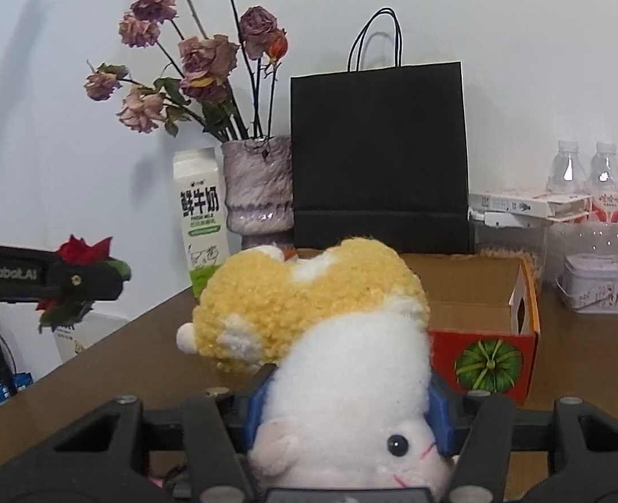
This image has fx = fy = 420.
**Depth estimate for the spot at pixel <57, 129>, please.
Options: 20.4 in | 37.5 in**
37.5 in

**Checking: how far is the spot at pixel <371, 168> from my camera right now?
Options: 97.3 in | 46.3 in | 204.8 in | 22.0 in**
22.0 in

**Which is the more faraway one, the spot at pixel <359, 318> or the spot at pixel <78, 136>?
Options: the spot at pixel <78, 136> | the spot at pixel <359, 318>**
the spot at pixel <78, 136>

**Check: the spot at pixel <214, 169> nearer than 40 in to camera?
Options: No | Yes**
Yes

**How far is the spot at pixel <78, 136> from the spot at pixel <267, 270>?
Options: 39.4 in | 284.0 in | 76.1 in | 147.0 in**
39.4 in

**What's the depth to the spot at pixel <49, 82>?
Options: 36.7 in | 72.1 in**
36.7 in

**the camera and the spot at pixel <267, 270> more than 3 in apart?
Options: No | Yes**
Yes

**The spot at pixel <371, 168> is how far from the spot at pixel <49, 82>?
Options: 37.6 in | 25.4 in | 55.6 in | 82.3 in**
37.6 in

